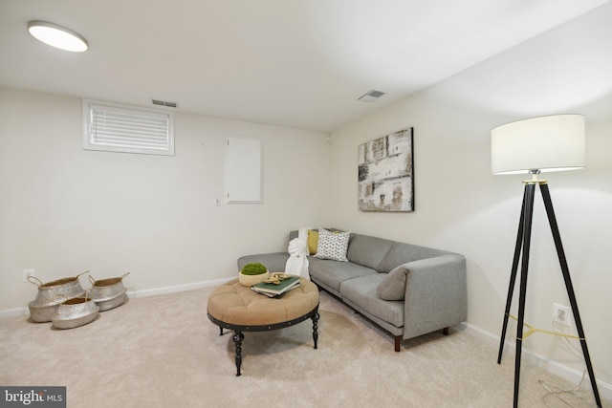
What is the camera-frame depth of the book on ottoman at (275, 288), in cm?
189.4
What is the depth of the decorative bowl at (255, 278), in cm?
207.0
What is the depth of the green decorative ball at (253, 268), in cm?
212.3
